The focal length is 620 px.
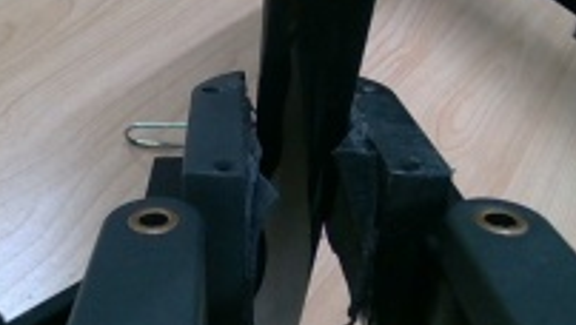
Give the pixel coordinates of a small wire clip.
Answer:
(144, 129)

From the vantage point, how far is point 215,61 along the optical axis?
0.37m

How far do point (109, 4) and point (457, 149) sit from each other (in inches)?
9.25

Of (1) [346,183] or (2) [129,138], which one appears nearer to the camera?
(1) [346,183]

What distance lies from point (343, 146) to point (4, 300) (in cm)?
20.2

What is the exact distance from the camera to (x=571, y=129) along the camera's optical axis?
0.47 metres

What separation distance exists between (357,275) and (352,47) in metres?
0.03

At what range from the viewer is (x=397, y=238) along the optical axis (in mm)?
82

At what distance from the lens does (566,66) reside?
518 millimetres

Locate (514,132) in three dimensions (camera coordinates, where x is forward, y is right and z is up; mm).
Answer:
(439, 153, 21)

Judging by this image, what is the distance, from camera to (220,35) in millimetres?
381

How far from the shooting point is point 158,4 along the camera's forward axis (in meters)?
0.37

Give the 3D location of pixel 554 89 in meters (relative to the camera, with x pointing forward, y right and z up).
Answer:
(0.491, 0.201, 0.056)

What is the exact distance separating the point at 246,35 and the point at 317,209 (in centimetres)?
30.5

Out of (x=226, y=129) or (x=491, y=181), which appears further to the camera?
(x=491, y=181)

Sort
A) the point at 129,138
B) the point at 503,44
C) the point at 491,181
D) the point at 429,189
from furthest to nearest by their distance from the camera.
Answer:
the point at 503,44, the point at 491,181, the point at 129,138, the point at 429,189

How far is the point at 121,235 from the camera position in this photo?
7.1 centimetres

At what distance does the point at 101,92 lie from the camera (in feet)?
1.05
